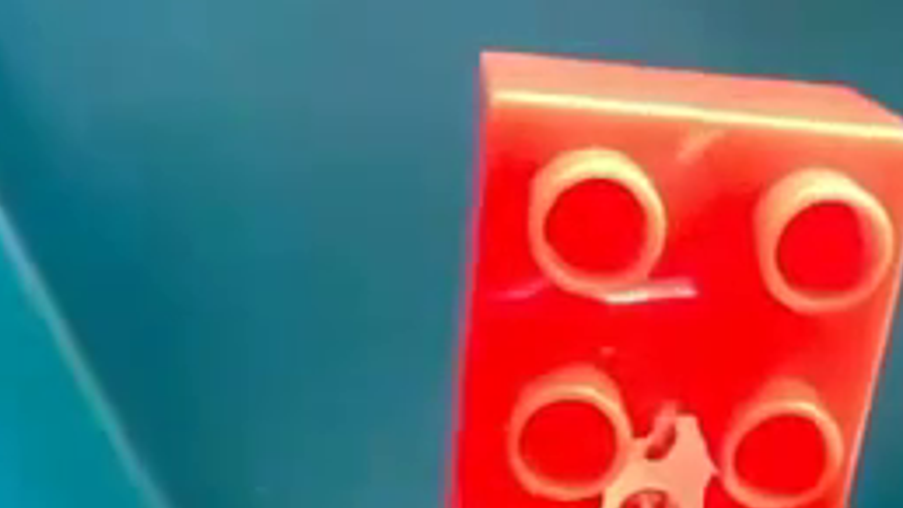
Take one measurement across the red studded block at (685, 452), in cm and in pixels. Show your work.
Physical size ≈ 3.1 cm
Edge pixels: (457, 433), (851, 466)
Size in the image = √((851 - 457)² + (466 - 433)²) = 395 px
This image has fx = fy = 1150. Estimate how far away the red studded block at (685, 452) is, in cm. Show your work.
Depth = focal length × physical size / size in the image = 1150 × 3.1 / 395 = 9.0 cm
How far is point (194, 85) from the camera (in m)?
0.15
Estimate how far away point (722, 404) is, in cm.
8.8
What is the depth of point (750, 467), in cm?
8.9
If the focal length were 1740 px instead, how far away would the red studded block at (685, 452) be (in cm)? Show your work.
Depth = focal length × physical size / size in the image = 1740 × 3.1 / 395 = 13.7 cm
